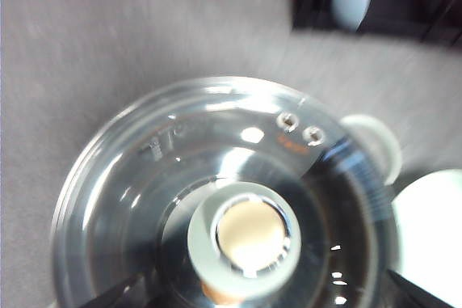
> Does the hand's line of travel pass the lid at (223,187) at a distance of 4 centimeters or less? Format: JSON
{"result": true}
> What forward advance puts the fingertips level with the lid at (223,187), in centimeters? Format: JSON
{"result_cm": 11.2}
